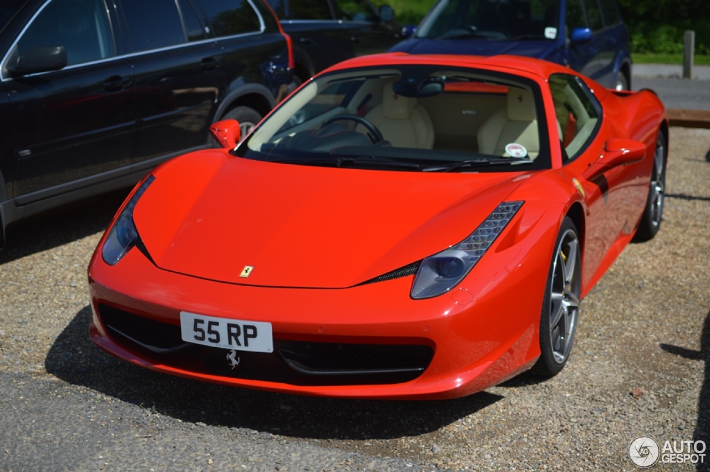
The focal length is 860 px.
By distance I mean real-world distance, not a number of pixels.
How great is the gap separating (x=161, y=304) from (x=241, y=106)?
12.8 feet

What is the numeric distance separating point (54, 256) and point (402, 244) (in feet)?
9.61

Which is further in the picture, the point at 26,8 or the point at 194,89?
the point at 194,89

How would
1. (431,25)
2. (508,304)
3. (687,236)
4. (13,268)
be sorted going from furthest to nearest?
(431,25) → (687,236) → (13,268) → (508,304)

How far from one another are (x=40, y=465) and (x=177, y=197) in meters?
1.34

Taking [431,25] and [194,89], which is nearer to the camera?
[194,89]

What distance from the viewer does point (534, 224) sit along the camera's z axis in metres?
3.53

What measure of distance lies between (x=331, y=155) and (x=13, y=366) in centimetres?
179

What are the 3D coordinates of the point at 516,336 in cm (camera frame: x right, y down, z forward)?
(63, 40, 340)

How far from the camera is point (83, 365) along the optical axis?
3.96 m

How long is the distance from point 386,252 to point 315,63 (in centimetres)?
570

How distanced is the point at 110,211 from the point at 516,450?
13.7ft

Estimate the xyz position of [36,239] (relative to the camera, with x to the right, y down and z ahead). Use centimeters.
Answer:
(-215, 2, 582)

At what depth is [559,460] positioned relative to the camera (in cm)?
323

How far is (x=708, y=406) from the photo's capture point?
3.68 metres

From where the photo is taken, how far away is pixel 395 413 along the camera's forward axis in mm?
3584

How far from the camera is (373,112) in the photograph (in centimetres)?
492

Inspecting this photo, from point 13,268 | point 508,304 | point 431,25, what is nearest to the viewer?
point 508,304

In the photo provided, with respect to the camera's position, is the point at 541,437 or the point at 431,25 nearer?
the point at 541,437

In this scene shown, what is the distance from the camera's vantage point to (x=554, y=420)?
3537 millimetres

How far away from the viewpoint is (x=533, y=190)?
3.72 m

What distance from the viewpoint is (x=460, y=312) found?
3.14m

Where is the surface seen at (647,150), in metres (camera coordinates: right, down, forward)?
(1.85, -0.55, 5.49)
